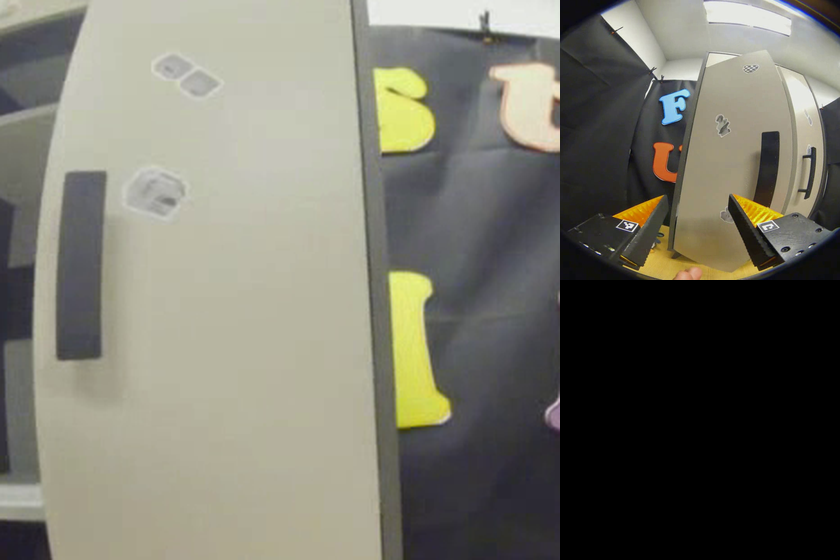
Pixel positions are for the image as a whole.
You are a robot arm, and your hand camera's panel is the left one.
For the log: distance between point [342, 190] and point [168, 56]? Give it in millimetres. Number only. 200
Please tell me the depth of point [274, 249] as seen from the camera. Give it in millimetres. Number only. 440
Find the difference in distance from the camera, point [445, 227] versus point [342, 190]. Give it in millimetres. Number only. 509
Which is further off, point [359, 78] or point [139, 160]? point [359, 78]
Estimate the real-world distance between point [445, 227] and point [294, 301]. Give it in millimetres. Number only. 623
Find the distance between point [168, 56] and the camera. Give it in millimetres. Number only. 456
i need the depth for point [294, 301]
Give it in millimetres. Number only. 435
